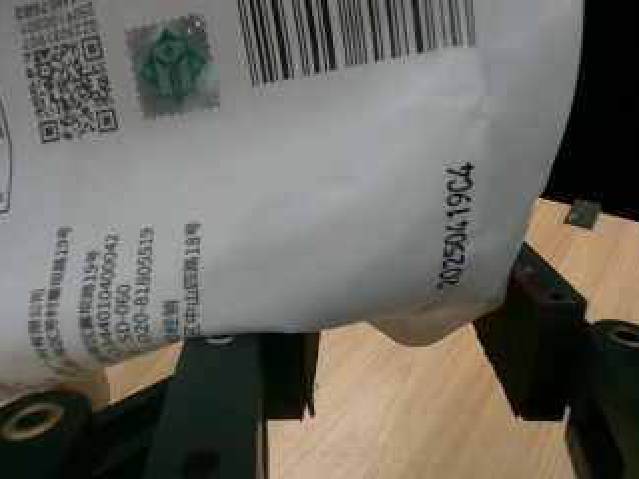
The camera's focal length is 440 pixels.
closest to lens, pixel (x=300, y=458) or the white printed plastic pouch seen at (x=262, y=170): The white printed plastic pouch seen at (x=262, y=170)
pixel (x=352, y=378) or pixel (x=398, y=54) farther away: Pixel (x=352, y=378)
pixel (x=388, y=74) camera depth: 6.1cm
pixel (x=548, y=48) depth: 5.7cm
